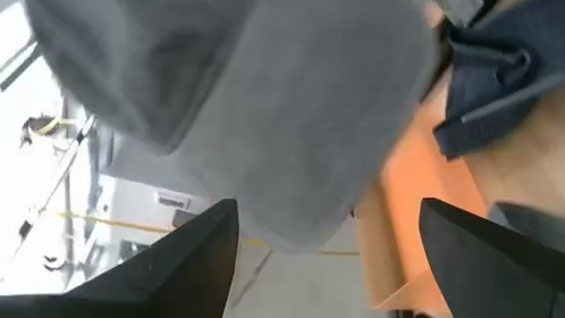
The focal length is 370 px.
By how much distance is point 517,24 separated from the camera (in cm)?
40.0

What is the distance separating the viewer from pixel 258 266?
14.436 ft

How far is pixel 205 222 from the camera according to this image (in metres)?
0.090

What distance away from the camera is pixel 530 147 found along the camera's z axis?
0.388 m

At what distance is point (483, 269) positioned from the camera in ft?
0.246

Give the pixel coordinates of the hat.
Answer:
(266, 85)

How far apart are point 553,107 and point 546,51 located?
0.202 ft

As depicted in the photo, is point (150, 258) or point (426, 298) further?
point (426, 298)

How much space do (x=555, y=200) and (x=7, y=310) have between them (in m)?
0.426

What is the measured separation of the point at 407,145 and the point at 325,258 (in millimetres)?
2359

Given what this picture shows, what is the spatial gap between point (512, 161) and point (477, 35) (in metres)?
0.161

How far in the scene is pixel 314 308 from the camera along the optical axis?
2777 mm

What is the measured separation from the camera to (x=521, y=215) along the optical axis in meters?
0.326

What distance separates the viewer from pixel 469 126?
39.7cm

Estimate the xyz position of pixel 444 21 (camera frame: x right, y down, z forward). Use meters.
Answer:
(0.258, -0.220, 0.571)

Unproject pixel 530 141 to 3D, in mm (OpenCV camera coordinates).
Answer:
(269, -19, 390)

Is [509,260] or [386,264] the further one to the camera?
[386,264]

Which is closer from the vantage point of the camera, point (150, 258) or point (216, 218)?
point (150, 258)
